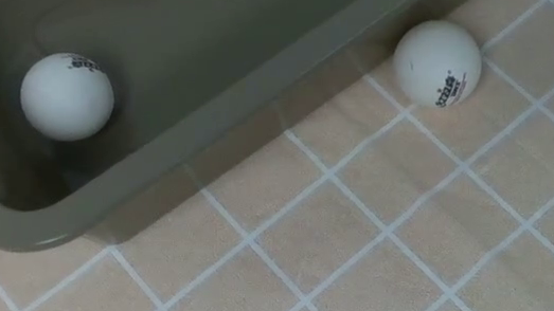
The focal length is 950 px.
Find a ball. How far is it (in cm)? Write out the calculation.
Location: (439, 62)
Edge pixels: (394, 64), (481, 64)
Span in the image = 481 - 394 = 87 px
Real span ≈ 3.9 cm
Depth = focal length × real span / span in the image = 950 × 3.9 / 87 = 42.6 cm
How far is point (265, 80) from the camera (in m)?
0.355
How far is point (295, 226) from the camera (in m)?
0.427
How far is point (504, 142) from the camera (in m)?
0.440
